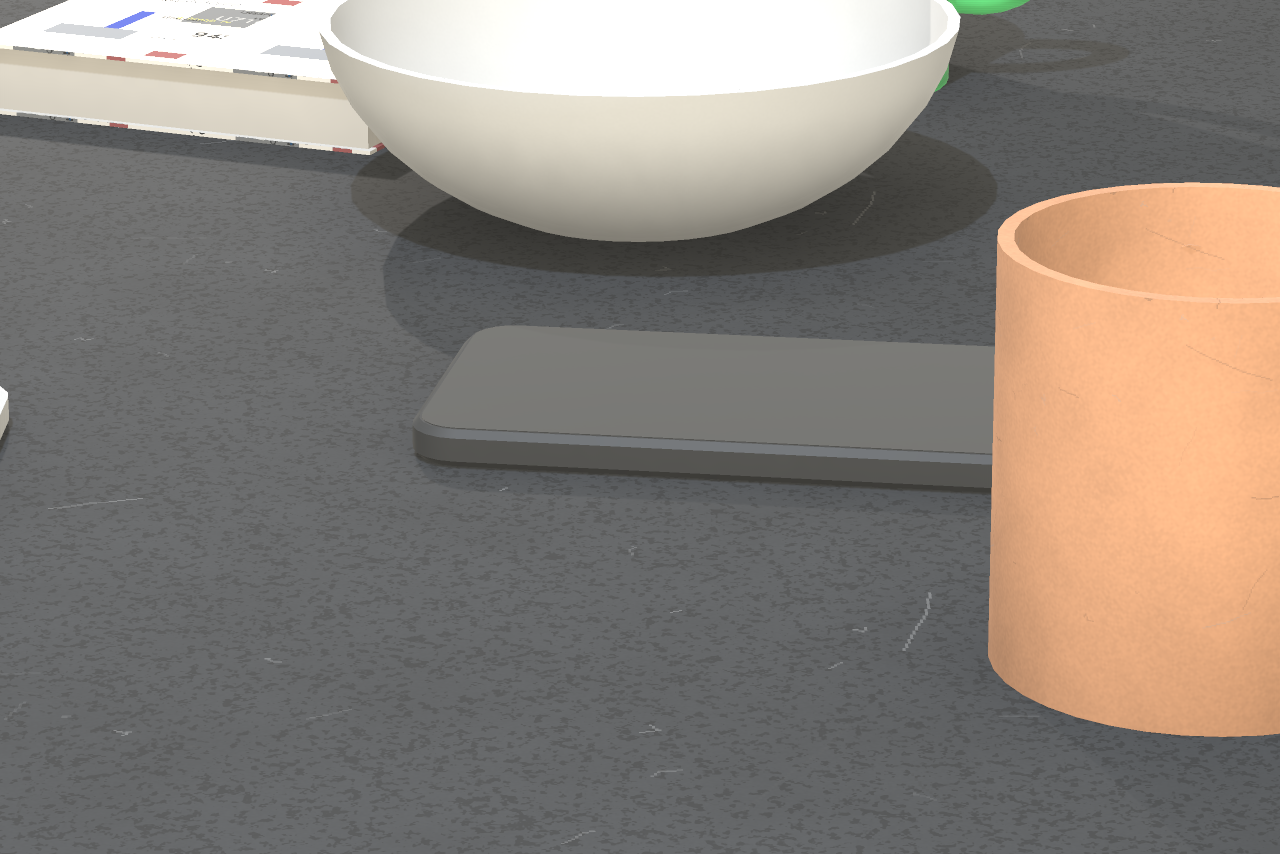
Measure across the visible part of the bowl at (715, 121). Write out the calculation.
Actual span: about 13.2 cm
Edge pixels: (363, 121), (913, 121)
Apparent span = 913 - 363 = 550 px
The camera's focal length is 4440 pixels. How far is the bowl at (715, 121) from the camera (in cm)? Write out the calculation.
Distance from the camera = focal length * actual span / apparent span = 4440 * 13.2 / 550 = 106.6 cm
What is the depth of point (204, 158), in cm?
115.0
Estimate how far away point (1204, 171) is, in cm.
113.4
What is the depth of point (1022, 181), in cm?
112.5
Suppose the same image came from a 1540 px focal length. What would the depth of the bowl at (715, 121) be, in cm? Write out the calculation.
Distance from the camera = focal length * actual span / apparent span = 1540 * 13.2 / 550 = 37.0 cm
